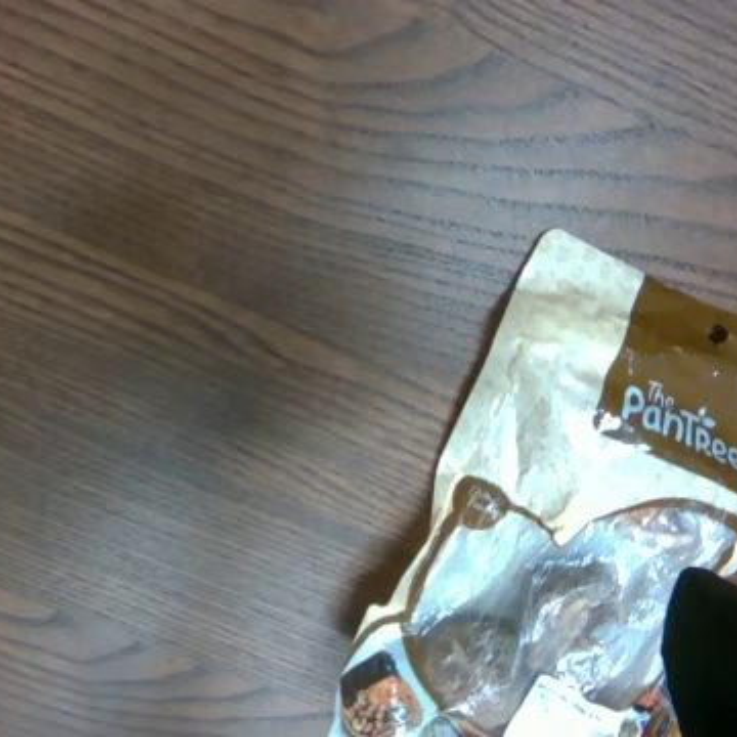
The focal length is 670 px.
Determine whether the beige snack pouch is positioned to the right of the gripper in the frame. Format: JSON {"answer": true}
Along the gripper's pointing direction, how far is the fingertip plane from the beige snack pouch? Answer in metres. Format: JSON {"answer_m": 0.139}
